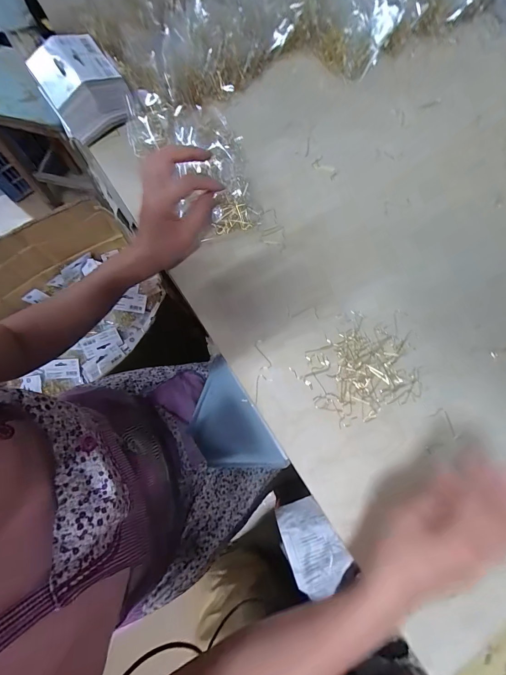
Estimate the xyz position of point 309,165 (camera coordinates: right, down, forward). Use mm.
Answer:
(81, -245, 442)

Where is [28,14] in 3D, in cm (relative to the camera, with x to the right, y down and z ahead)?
(-37.7, -54.3, 52.3)

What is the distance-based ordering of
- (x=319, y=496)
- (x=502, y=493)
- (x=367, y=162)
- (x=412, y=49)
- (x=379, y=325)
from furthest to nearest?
(x=412, y=49) > (x=367, y=162) > (x=379, y=325) > (x=319, y=496) > (x=502, y=493)

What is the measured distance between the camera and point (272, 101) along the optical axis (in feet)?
1.61

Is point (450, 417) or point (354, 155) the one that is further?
point (354, 155)

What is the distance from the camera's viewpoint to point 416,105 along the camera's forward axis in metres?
0.48

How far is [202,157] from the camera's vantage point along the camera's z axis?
33.8 cm

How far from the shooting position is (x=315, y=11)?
1.561 feet

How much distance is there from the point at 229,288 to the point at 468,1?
606mm

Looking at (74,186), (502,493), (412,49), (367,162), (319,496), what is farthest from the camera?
(74,186)

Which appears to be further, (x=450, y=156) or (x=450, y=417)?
(x=450, y=156)

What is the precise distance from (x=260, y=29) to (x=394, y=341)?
488 mm

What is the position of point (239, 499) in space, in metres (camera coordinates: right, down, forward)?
(-0.021, 0.261, 0.496)

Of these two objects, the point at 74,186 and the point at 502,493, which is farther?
the point at 74,186

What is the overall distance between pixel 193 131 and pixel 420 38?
0.41 metres

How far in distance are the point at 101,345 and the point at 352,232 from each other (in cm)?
68.5

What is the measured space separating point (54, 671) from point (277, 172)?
21.20 inches

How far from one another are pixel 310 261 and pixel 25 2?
0.64 metres

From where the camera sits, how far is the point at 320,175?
439 millimetres

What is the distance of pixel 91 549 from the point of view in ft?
0.83

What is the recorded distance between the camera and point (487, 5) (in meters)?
0.52

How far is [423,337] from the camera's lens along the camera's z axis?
377 mm

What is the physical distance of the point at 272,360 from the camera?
364 millimetres
